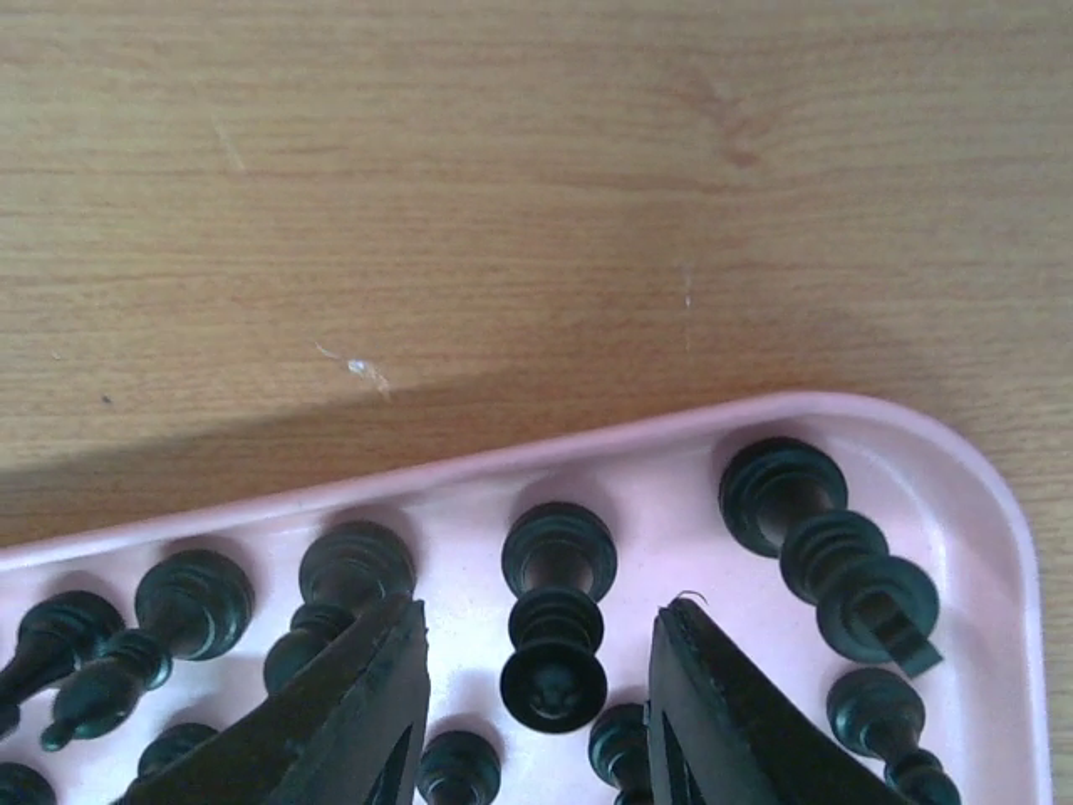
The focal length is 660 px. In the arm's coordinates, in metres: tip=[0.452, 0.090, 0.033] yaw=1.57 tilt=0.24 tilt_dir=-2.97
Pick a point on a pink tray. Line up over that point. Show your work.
Pink tray: at (646, 477)
Going straight down, the gripper lands at: (544, 634)
Gap right in the image ≈ 0.016 m
Gap up in the image ≈ 0.018 m
Image right, in the arm's axes = (cos(yaw), sin(yaw)) = (cos(1.57), sin(1.57)) = (0.001, 1.000)
Image up, in the arm's axes = (-sin(yaw), cos(yaw)) = (-1.000, 0.001)
Move = gap right × image right + gap up × image up = 0.016 × (0.001, 1.000) + 0.018 × (-1.000, 0.001) = (-0.018, 0.016) m
Target = tip + move = (0.452, 0.090) + (-0.018, 0.016) = (0.434, 0.106) m
Distance to move = √((-0.018)² + 0.016²) = 0.024 m
Lined up already (within 0.02 m)? 0.024 ≥ 0.02, so no
